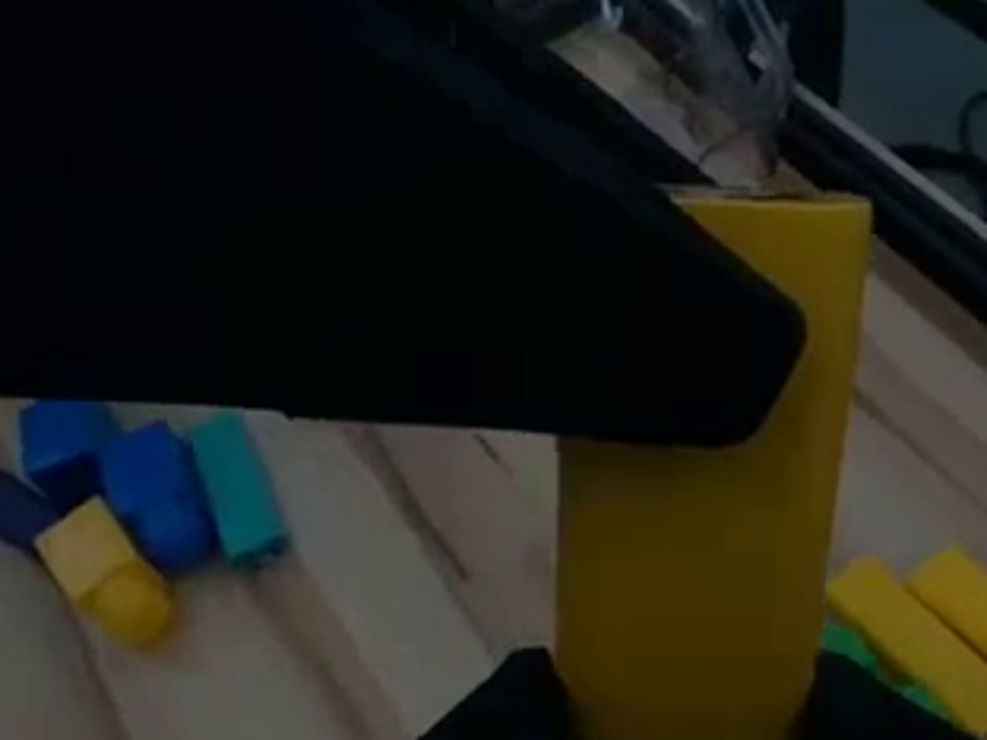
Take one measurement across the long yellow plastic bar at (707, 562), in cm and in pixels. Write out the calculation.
Real size ≈ 2.3 cm
Edge pixels: (558, 542), (824, 578)
Size in pixels = √((824 - 558)² + (578 - 542)²) = 268 px
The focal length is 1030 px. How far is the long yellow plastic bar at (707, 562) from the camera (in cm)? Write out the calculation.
Depth = focal length × real size / size in pixels = 1030 × 2.3 / 268 = 8.8 cm
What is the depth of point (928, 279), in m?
0.458
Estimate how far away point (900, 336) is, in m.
0.445
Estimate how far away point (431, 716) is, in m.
0.392
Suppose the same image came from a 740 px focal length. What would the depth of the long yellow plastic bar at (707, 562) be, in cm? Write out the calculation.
Depth = focal length × real size / size in pixels = 740 × 2.3 / 268 = 6.4 cm
